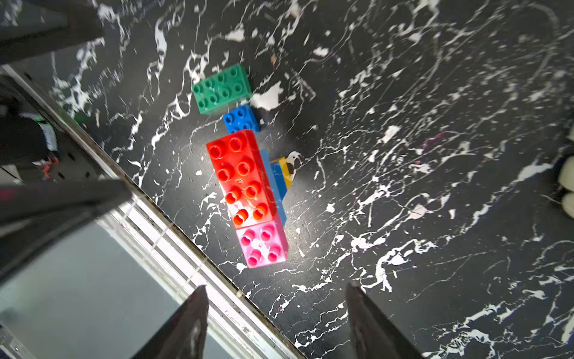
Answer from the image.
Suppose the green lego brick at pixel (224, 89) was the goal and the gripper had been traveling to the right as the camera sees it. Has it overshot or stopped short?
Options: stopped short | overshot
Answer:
overshot
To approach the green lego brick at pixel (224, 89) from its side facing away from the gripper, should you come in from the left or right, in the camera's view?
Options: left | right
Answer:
left
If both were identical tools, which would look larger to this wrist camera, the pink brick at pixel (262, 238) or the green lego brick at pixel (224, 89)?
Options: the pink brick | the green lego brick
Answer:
the pink brick
